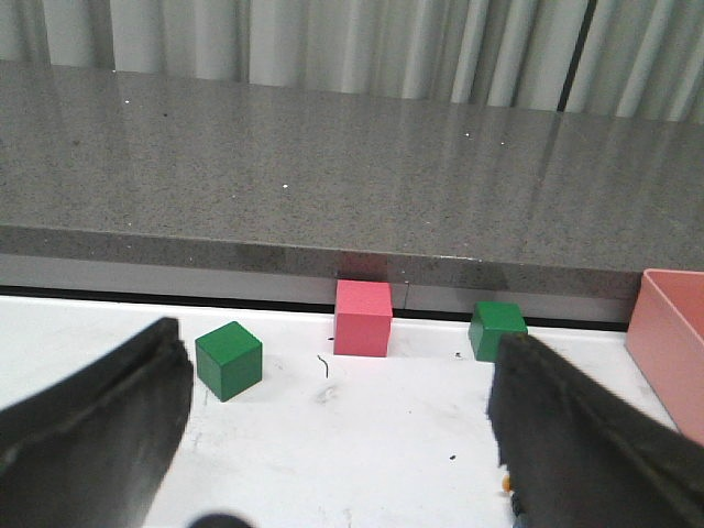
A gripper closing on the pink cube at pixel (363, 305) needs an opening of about 59 mm.
